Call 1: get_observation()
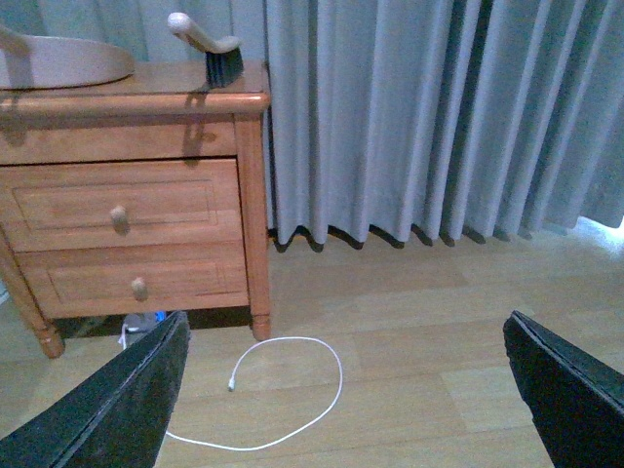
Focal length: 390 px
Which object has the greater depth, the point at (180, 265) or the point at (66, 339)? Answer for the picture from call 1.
the point at (66, 339)

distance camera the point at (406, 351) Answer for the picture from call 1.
0.812m

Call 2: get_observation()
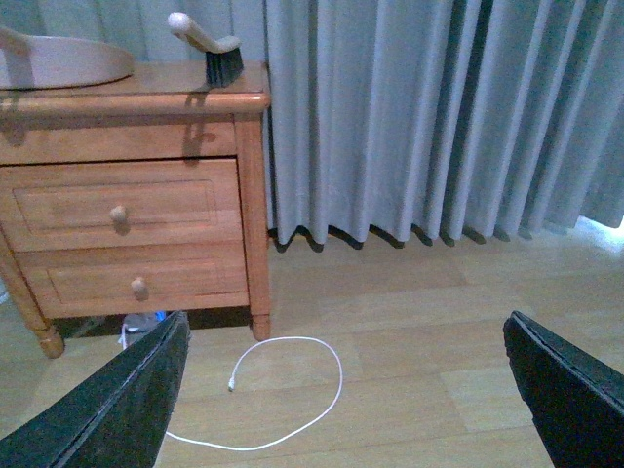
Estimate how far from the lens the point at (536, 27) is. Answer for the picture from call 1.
0.814m

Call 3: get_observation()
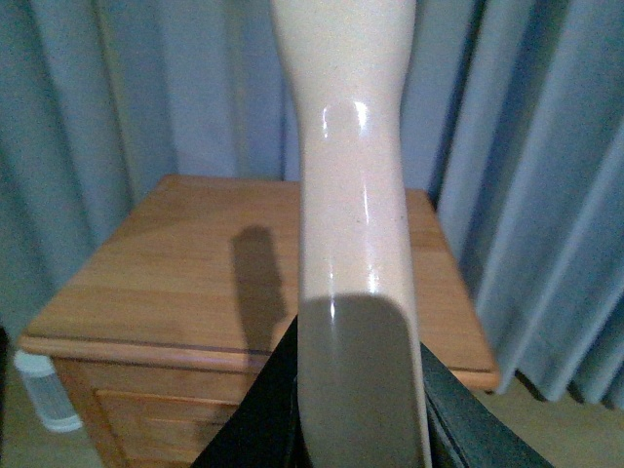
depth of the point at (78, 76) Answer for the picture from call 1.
0.566m

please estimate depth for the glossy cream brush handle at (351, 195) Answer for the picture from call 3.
0.079m

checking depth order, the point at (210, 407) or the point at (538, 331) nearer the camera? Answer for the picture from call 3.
the point at (210, 407)

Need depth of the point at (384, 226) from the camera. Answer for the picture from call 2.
1.045m

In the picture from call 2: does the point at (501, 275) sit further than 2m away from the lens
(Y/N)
N

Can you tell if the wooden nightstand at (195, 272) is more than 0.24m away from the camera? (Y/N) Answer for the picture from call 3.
Y

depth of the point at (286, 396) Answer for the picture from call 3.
0.072m

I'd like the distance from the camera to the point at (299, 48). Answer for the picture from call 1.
0.823m

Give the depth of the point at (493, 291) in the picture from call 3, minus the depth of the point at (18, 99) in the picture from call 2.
0.248m

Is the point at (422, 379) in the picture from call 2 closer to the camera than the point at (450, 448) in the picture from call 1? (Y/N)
N

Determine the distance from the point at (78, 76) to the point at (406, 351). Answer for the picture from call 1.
0.761m

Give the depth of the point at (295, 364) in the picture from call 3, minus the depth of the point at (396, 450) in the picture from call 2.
-0.551m

